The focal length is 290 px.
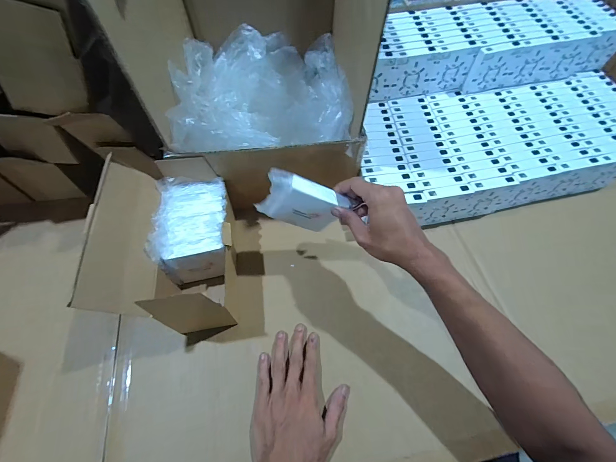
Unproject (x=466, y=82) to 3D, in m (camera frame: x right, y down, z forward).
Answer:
(0.327, -0.306, 0.599)

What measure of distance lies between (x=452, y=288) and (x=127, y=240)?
395 millimetres

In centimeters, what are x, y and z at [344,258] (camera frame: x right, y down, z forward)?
(6.5, 4.9, 51.2)

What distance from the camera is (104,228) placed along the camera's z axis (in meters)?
0.354

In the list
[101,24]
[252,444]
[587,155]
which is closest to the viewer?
[101,24]

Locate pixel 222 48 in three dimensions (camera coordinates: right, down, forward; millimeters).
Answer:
(-166, -355, 568)

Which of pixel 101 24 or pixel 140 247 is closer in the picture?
pixel 101 24

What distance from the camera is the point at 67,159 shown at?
1.572ft

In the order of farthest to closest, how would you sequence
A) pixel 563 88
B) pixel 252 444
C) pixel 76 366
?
pixel 563 88 > pixel 76 366 > pixel 252 444

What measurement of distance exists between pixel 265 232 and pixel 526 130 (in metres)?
0.534

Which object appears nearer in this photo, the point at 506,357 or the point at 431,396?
the point at 506,357

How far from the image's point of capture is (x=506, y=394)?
0.310 meters

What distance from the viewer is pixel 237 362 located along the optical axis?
0.430 m

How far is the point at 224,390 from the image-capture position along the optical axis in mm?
414

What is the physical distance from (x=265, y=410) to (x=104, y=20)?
46.4 cm

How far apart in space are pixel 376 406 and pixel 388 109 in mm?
524

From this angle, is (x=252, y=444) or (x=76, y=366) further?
(x=76, y=366)

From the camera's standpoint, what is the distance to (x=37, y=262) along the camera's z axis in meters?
0.484

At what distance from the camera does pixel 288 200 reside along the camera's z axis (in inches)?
15.19

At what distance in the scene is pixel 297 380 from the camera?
1.296 ft

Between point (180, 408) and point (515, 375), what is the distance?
413mm

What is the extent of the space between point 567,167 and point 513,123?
0.411 feet

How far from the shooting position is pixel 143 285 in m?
0.373
